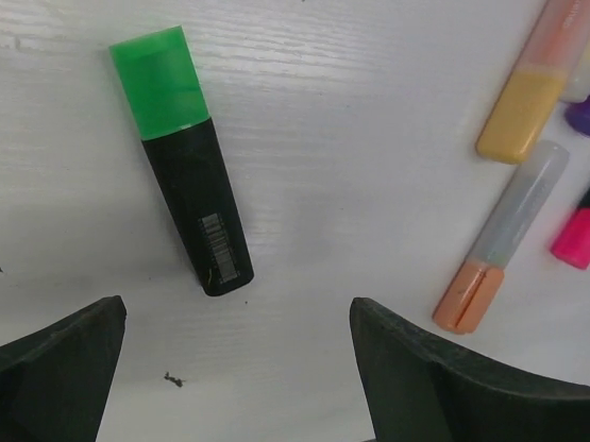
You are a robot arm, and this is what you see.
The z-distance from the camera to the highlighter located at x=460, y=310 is 0.238 meters.
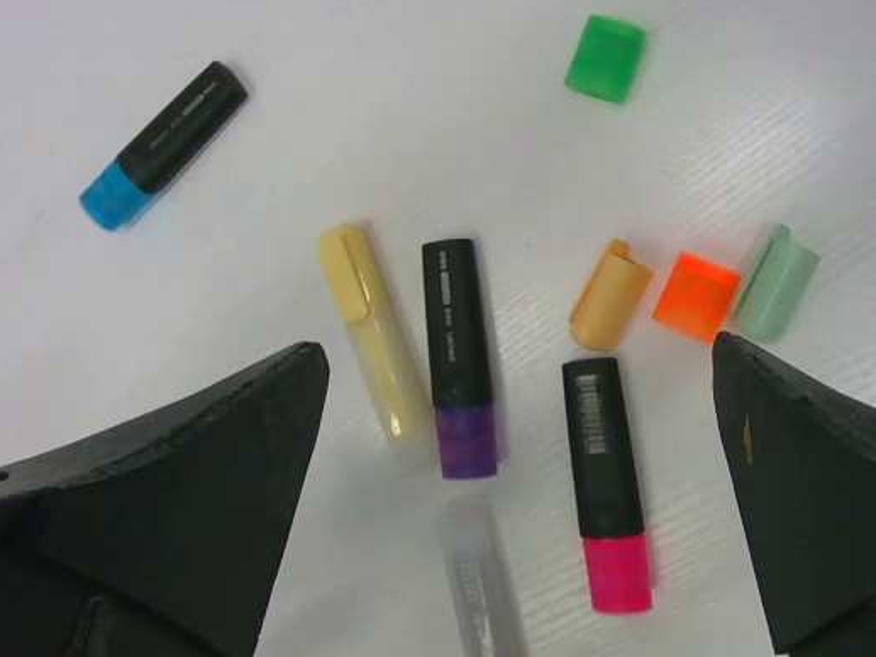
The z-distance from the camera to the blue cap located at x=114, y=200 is 0.335 meters.
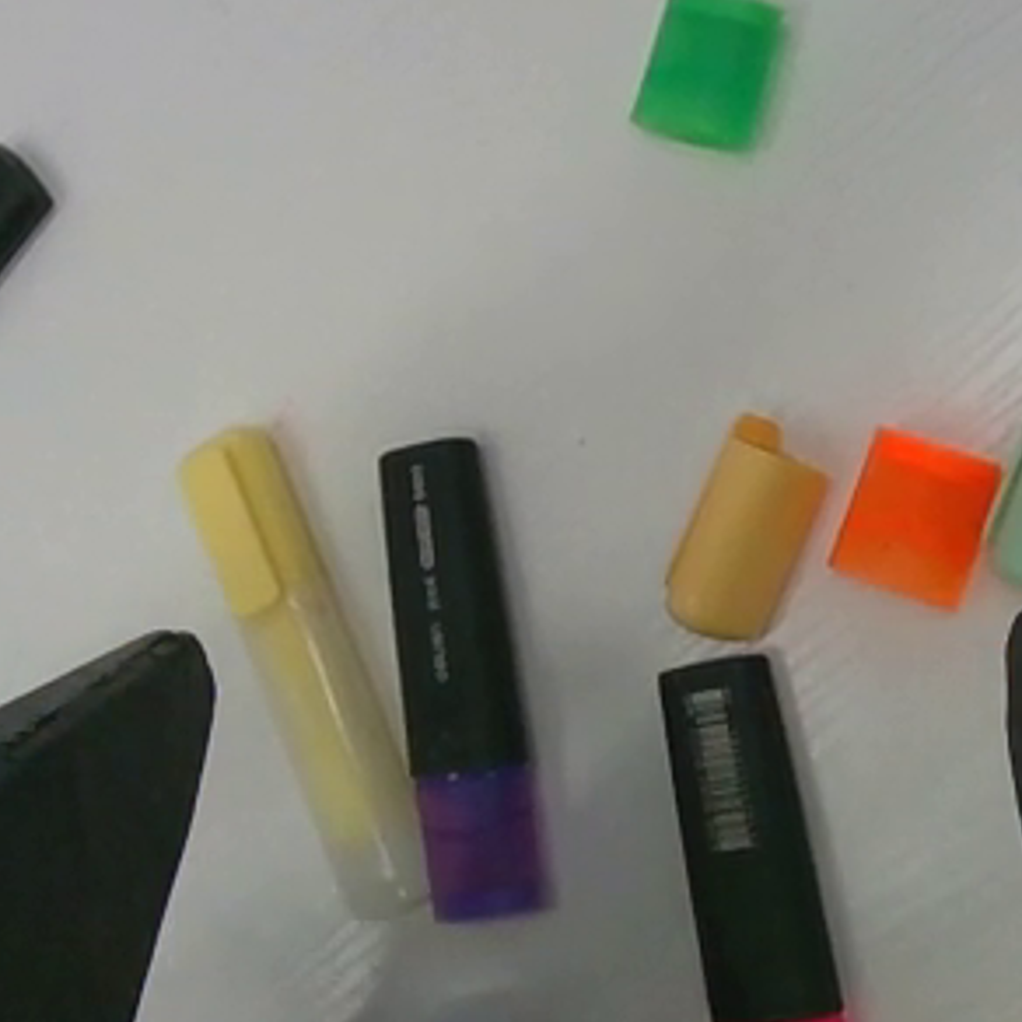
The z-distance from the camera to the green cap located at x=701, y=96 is 0.291 meters.
